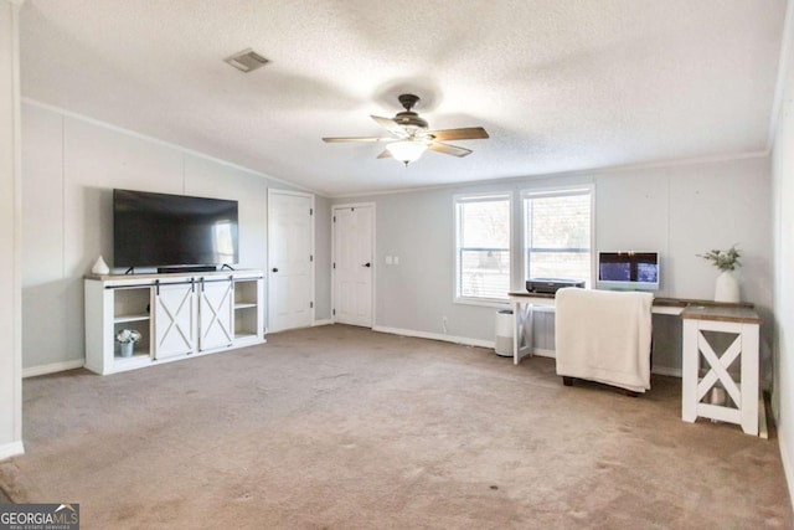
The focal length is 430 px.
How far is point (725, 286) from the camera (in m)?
3.971
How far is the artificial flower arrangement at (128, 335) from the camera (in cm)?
470.7
